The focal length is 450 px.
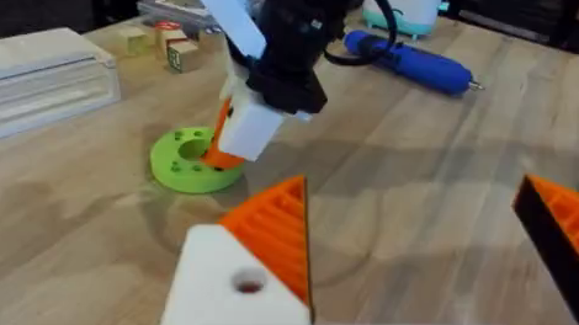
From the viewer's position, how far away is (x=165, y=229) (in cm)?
37.8

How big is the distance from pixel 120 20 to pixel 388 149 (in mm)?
2575

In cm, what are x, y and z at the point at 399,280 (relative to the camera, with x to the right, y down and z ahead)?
(8.9, 9.5, 35.5)

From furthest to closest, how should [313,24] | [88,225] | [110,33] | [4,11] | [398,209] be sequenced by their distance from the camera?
[4,11] → [110,33] → [398,209] → [88,225] → [313,24]

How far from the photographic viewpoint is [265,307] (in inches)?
4.85

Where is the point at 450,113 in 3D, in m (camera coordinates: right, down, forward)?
(0.214, -0.065, 0.590)

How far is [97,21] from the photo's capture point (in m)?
2.772

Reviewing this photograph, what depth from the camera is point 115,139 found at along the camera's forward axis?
0.473 metres

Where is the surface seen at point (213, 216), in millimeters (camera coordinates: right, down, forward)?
(-66, 47, 395)

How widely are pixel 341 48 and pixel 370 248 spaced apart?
436 millimetres

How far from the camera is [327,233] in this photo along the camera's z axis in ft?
1.281

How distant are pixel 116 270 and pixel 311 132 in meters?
0.264

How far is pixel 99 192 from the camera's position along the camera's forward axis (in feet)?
1.335

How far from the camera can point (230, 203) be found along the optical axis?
410 mm

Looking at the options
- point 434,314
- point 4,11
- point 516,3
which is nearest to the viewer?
point 434,314

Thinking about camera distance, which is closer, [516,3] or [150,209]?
[150,209]

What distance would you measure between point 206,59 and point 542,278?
50.0cm

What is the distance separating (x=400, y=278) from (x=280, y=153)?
0.191m

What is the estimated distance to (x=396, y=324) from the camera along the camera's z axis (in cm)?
32.2

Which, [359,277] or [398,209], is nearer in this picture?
[359,277]

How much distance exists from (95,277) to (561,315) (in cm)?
35.7

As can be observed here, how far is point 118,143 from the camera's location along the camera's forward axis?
0.469 metres
